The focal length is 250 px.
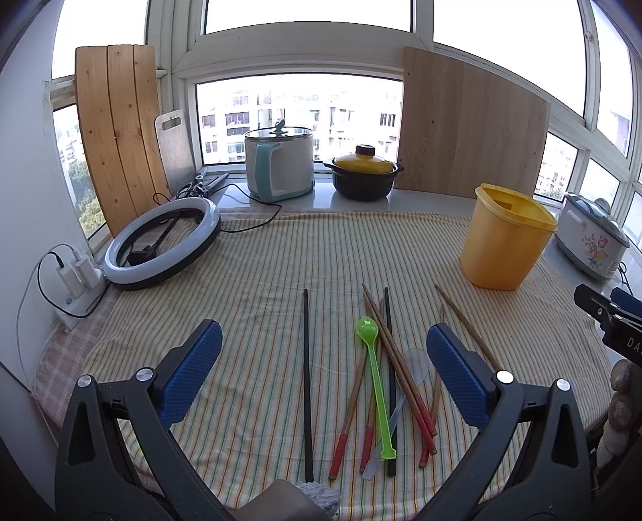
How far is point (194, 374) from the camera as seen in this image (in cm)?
7.6

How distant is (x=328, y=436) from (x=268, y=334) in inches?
5.37

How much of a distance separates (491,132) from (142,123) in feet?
3.06

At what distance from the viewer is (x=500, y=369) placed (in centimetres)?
22.2

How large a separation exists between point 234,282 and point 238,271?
0.02 m

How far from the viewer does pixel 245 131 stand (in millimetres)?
674

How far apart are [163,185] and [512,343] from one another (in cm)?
80.7

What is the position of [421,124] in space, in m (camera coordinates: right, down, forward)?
(0.265, -0.341, 0.554)

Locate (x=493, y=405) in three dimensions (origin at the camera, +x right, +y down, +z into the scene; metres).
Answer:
(0.054, 0.048, 0.052)

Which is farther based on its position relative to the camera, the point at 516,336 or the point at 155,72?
the point at 155,72

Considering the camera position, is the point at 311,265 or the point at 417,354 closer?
the point at 417,354

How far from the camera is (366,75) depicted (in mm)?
552

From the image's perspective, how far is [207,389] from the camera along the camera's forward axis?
0.21 m

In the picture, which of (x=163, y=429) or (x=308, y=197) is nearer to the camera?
(x=163, y=429)

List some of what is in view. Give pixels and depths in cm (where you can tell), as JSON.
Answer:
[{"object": "ring light", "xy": [160, 240]}, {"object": "yellow tub", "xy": [503, 237], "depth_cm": 27.6}, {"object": "rice cooker", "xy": [280, 164], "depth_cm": 50.0}, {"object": "green plastic spoon", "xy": [375, 380], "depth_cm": 22.4}, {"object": "lone black chopstick", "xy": [306, 380], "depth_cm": 23.0}, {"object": "clear spoon", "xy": [415, 362]}]

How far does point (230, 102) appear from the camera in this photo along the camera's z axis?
61.4cm

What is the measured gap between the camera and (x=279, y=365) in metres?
0.24

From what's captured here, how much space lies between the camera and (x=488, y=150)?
0.57m
